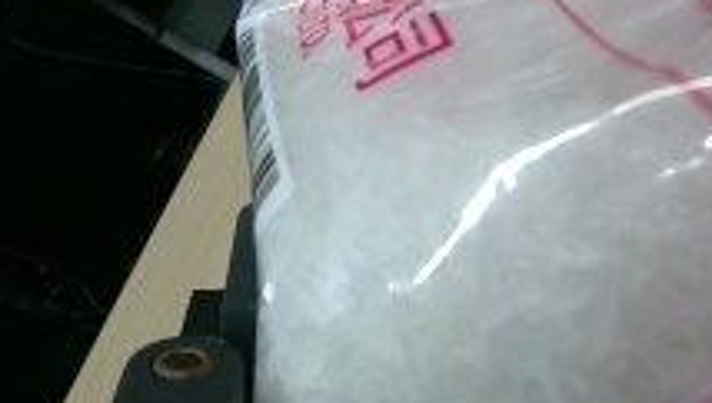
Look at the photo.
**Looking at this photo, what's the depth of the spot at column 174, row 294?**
Roughly 43.7 centimetres.

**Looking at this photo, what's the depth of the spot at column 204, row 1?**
Roughly 162.9 centimetres.

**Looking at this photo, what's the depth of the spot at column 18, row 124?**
Roughly 148.0 centimetres.

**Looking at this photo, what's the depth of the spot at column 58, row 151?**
Roughly 153.5 centimetres.

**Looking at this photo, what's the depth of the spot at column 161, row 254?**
Roughly 47.8 centimetres.

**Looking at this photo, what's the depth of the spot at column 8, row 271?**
Roughly 153.4 centimetres.

